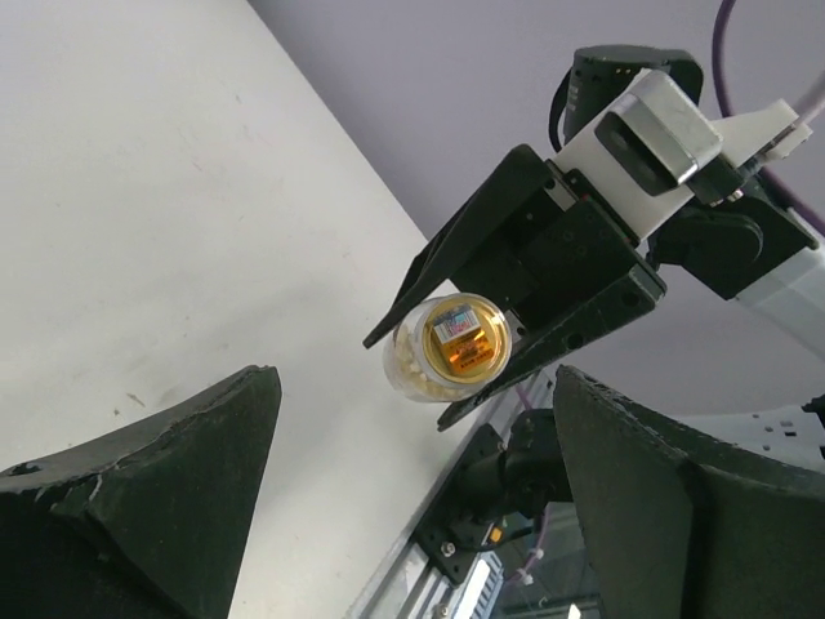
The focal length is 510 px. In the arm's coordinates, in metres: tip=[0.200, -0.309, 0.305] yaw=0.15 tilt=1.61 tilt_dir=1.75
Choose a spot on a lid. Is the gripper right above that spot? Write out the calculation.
Lid: at (465, 338)
Spot straight below the gripper: (108, 576)
Error right in the picture: about 0.041 m
Error up in the picture: about 0.046 m
Picture right, in the arm's axes = (cos(yaw), sin(yaw)) = (cos(0.15), sin(0.15)) = (0.989, 0.149)
Picture up, in the arm's axes = (-sin(yaw), cos(yaw)) = (-0.149, 0.989)
Move = error right * picture right + error up * picture up = 0.041 * (0.989, 0.149) + 0.046 * (-0.149, 0.989) = (0.034, 0.052) m
Target = tip + move = (0.200, -0.309) + (0.034, 0.052) = (0.234, -0.257) m
Length of the move = sqrt(0.034^2 + 0.052^2) = 0.062 m
Lined up (within 0.02 m)? 0.062 >= 0.02, so no
